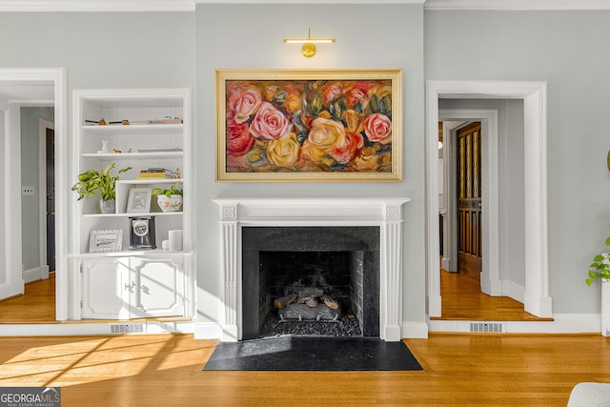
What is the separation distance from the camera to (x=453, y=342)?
3.54 meters

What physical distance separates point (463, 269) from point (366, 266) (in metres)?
3.16

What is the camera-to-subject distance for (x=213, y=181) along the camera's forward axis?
3.70 meters

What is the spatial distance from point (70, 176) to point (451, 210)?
5.09 meters

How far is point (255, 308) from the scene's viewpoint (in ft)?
12.0

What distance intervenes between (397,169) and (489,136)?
1.94m

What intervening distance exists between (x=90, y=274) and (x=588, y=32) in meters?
5.02

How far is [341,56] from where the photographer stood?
3689 mm

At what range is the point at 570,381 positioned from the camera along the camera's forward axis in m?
2.79

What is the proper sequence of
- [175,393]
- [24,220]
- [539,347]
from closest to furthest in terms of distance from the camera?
1. [175,393]
2. [539,347]
3. [24,220]

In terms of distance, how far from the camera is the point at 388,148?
369cm

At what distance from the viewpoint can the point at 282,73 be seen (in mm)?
3672

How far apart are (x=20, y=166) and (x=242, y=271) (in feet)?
11.3

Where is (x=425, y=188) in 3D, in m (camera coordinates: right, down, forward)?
(1.08, -0.14, 3.81)

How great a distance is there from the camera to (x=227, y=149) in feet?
12.1

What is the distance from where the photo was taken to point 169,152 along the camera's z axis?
12.7 feet

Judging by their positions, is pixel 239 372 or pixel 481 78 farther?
pixel 481 78

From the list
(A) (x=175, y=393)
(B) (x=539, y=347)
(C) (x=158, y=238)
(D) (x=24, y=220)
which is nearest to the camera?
(A) (x=175, y=393)

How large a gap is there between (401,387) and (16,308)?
3.89 metres

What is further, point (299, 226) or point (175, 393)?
point (299, 226)

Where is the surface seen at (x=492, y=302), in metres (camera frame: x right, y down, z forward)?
(1.98, 1.05, 4.50)

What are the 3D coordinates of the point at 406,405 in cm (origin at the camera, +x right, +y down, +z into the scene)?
(59, 117, 247)

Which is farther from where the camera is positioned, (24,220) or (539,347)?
(24,220)
